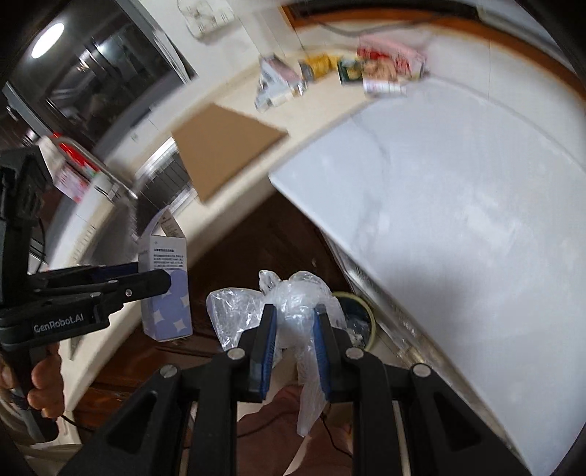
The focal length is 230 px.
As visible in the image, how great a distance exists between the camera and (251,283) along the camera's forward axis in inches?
18.50

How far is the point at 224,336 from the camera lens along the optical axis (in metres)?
0.151

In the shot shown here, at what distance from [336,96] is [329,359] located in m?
0.409

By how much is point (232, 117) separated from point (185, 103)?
31.8 centimetres

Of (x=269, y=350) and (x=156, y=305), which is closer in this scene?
(x=269, y=350)

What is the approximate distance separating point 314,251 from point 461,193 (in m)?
0.373

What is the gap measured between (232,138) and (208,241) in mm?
203

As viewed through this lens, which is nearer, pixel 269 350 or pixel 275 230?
pixel 269 350

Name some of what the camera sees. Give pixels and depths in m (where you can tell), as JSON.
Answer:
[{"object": "box", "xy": [169, 296], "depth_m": 0.153}, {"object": "round bin", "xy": [361, 315]}, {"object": "bag", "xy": [293, 304], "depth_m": 0.117}]

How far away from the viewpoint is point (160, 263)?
0.151 metres

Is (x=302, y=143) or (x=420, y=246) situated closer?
(x=420, y=246)

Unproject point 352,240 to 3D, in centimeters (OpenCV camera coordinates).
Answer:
(5.4, -1.0, 20.2)

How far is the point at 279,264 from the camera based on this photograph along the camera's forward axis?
1.583 feet

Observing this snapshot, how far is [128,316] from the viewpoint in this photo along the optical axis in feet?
0.939

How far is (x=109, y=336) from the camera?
279 millimetres

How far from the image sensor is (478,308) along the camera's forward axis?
0.430 feet

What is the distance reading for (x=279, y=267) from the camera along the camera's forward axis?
492mm

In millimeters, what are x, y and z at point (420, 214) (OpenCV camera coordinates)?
(119, -35, 185)
